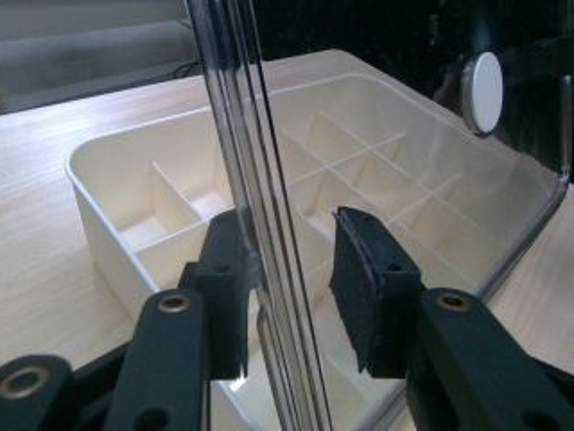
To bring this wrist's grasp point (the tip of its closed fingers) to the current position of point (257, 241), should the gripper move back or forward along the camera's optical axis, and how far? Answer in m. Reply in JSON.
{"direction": "back", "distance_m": 0.030}

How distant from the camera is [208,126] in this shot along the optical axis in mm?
276

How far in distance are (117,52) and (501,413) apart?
6.836ft

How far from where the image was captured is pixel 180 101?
16.15 inches

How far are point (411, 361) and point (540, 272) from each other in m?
0.35

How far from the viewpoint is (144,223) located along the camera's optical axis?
0.904 ft

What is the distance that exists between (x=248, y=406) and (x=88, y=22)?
58.93 inches

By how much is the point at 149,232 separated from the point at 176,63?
182.2cm

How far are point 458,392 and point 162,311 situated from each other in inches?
1.88

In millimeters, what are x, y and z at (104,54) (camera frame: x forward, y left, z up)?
(1748, 851, 751)

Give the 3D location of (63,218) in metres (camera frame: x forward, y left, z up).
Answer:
(0.265, 0.160, -0.002)

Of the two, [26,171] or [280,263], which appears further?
[26,171]

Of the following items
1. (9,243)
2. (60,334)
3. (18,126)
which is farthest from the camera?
(18,126)

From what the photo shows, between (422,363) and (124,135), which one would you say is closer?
(422,363)

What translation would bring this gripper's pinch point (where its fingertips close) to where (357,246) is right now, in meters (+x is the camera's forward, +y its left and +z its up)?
(-0.025, -0.016, 0.001)

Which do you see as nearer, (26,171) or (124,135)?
(124,135)

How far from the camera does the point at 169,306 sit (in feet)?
0.23

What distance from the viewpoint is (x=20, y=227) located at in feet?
0.82

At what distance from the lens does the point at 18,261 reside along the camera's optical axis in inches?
9.18

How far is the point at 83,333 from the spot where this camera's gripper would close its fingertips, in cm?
16.6

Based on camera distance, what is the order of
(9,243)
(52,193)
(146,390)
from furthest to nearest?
(52,193), (9,243), (146,390)

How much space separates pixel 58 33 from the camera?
1.26 metres

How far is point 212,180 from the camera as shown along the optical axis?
0.31 meters

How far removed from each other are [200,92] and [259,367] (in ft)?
1.04

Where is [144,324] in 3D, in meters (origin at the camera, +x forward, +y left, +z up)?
(0.064, 0.024, -0.018)

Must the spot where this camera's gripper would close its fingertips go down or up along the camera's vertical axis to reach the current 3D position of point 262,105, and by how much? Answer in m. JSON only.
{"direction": "up", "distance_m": 0.028}

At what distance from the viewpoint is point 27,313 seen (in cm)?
21.3
